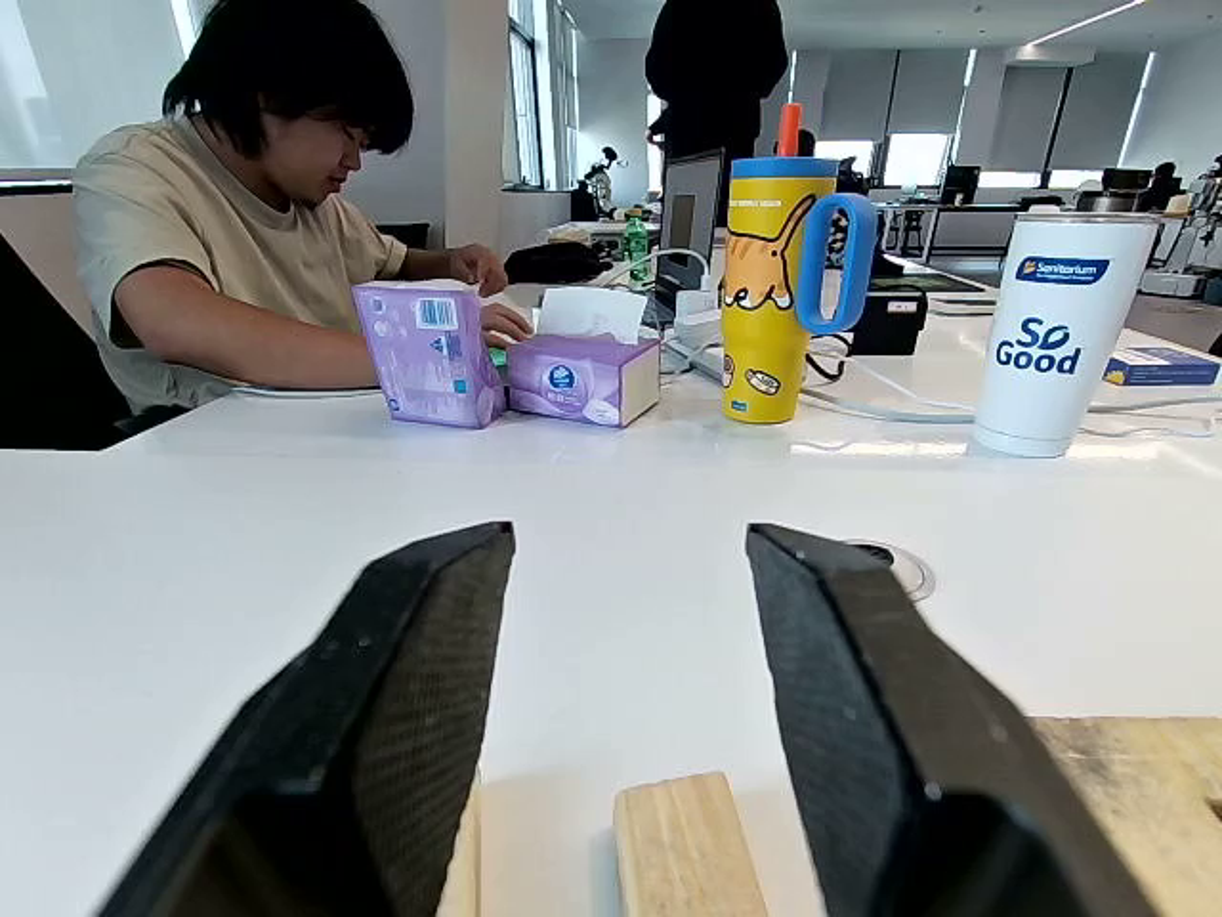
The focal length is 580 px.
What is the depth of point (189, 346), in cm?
59.3
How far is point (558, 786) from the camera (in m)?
0.200
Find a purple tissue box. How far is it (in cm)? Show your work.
Location: (592, 381)
Opposite edges: (508, 379), (658, 383)
Span in pixels = √((658 − 508)² + (383 − 379)²) = 150 px
Actual span ≈ 14.3 cm
Depth = focal length × actual span / span in pixels = 580 × 14.3 / 150 = 55.3 cm
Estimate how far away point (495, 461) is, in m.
0.457
